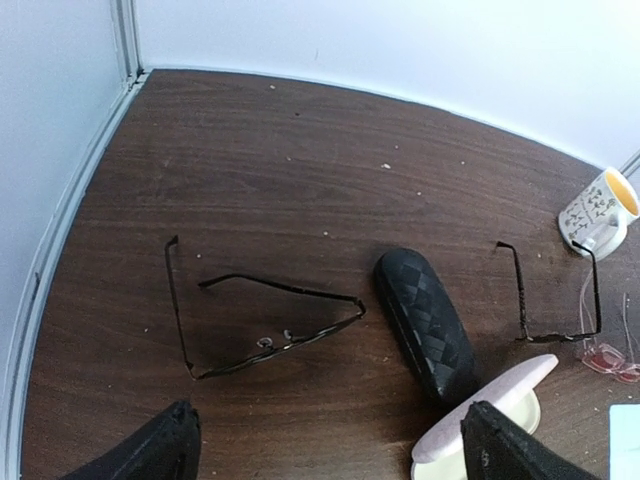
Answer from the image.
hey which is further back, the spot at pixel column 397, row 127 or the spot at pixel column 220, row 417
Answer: spot at pixel column 397, row 127
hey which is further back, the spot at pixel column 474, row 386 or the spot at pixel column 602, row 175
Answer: spot at pixel column 602, row 175
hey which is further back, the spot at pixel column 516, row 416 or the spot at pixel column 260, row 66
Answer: spot at pixel column 260, row 66
